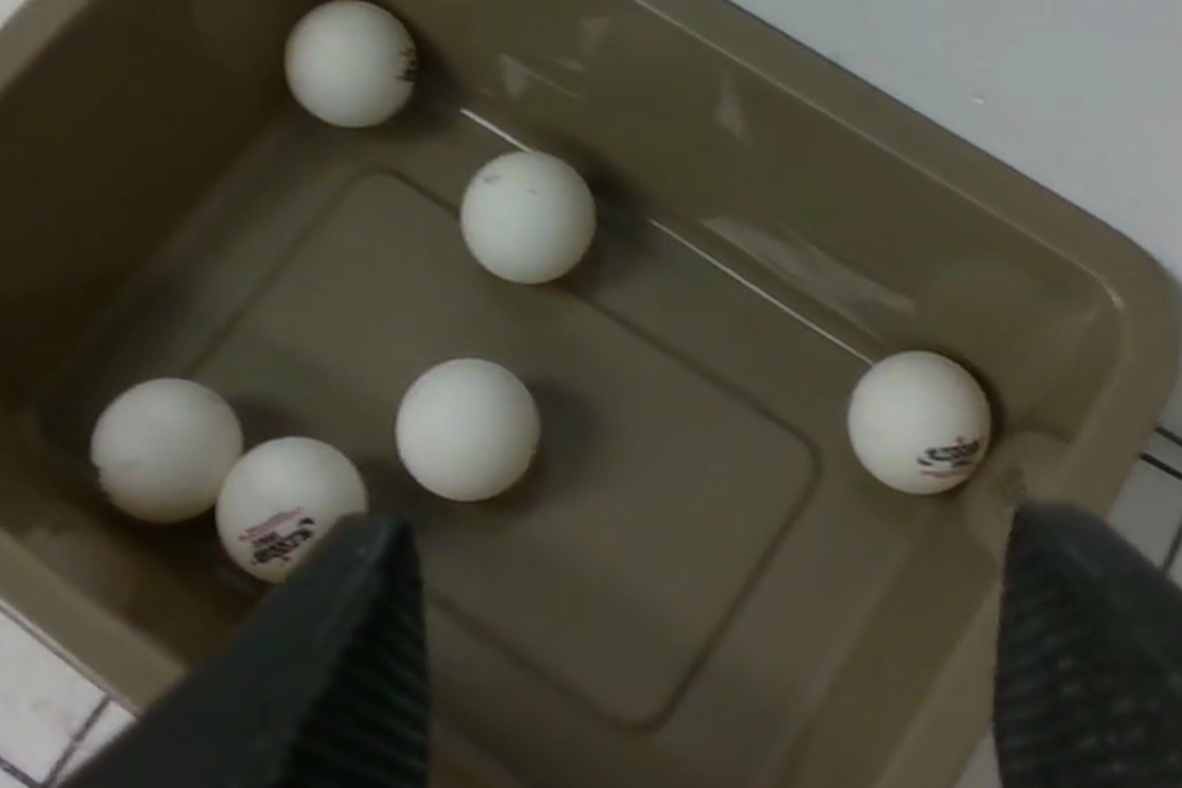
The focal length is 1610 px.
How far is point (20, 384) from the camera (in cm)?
48.0
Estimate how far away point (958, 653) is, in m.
0.369
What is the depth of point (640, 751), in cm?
44.6
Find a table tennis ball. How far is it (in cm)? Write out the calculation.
Pixel: (164, 443)
Opposite edges: (129, 514), (195, 383)
Span in the image = √((195 − 129)² + (514 − 383)²) = 147 px
True span ≈ 3.9 cm
Distance = focal length × true span / span in the image = 1610 × 3.9 / 147 = 42.7 cm
